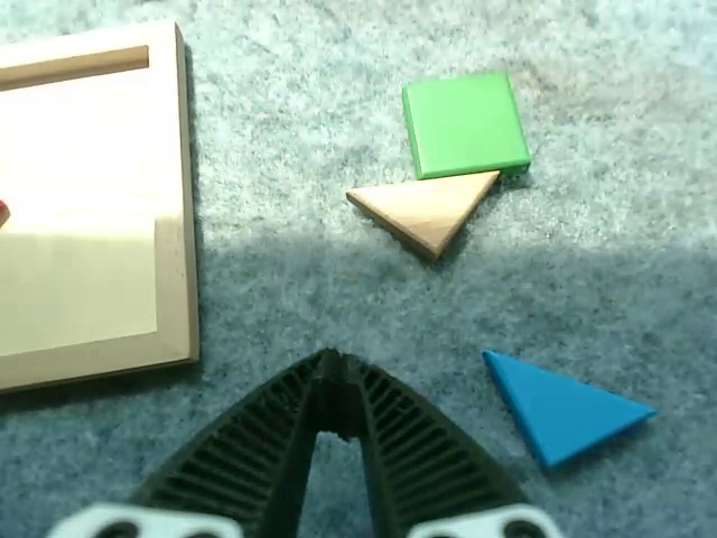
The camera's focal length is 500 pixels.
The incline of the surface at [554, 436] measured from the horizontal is 2°.
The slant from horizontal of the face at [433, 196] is 2°.
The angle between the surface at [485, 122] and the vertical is 90°.
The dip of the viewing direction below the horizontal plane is 73°.
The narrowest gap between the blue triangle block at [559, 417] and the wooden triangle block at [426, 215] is 30mm.
